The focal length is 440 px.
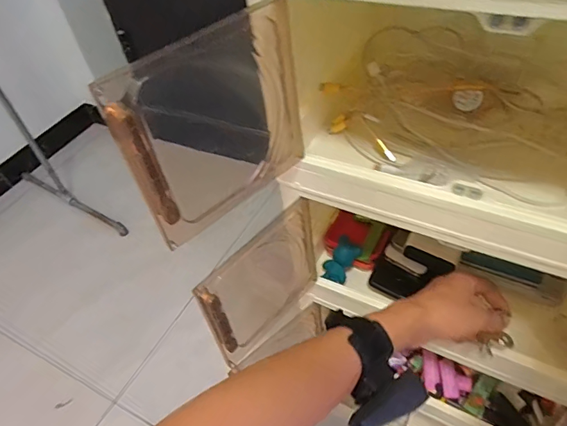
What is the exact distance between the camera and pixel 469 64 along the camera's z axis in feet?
1.53

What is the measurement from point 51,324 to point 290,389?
3.639 ft

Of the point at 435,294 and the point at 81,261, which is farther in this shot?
the point at 81,261

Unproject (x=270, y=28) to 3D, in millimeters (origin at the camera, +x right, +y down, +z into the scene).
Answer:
(-9, -138, 330)

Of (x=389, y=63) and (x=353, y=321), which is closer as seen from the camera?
(x=353, y=321)

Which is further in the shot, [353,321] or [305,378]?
[353,321]

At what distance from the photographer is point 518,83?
0.46 metres

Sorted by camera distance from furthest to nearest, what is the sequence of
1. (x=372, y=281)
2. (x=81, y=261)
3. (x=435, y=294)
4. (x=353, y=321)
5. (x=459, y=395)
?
(x=81, y=261), (x=459, y=395), (x=372, y=281), (x=435, y=294), (x=353, y=321)

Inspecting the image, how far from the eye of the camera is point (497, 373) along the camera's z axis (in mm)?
484

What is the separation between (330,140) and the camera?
49.2 centimetres

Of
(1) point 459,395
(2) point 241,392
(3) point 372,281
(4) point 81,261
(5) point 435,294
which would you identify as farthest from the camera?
(4) point 81,261

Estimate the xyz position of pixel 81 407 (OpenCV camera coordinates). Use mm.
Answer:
(-444, 427, 966)

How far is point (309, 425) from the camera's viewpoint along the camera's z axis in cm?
35.2

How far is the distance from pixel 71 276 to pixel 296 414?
1.12m

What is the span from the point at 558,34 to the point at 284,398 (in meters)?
0.43

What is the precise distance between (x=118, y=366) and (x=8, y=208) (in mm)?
760

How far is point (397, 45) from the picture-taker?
1.516 ft

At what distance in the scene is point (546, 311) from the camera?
20.77 inches

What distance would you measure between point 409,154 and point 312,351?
0.21 m

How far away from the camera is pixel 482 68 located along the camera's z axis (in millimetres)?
466

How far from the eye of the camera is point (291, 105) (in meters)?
0.38

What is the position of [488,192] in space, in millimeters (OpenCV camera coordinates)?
(172, -17, 370)

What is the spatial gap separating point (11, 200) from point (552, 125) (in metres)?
1.61
